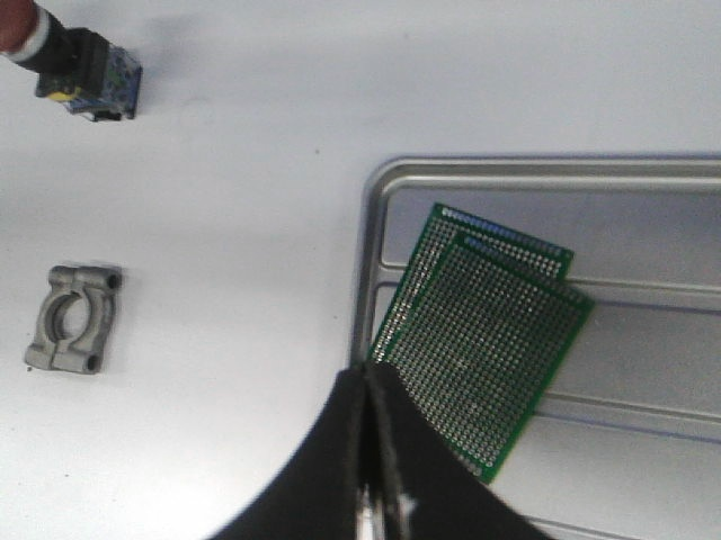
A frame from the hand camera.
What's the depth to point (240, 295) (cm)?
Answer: Looks like 26.7 cm.
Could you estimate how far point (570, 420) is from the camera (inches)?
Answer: Maybe 8.2 in.
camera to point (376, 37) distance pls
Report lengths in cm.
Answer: The camera is 27.5 cm from point (376, 37).
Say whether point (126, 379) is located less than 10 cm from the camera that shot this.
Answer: no
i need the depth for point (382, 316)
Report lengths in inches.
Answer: Around 9.5 in.
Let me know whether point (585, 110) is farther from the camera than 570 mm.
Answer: no
